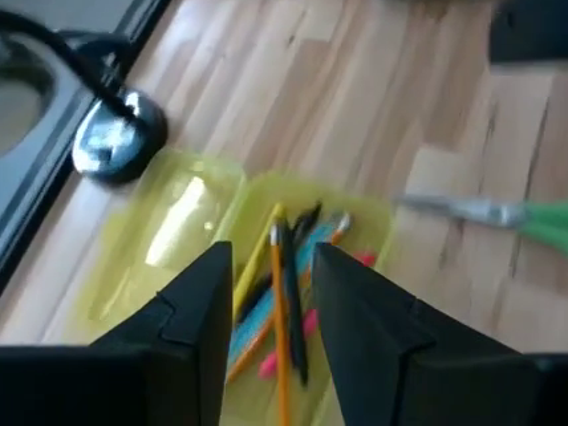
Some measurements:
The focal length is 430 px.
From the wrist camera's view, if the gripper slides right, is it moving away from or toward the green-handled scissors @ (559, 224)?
Toward
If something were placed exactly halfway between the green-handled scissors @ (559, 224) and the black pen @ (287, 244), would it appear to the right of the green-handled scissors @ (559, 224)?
No
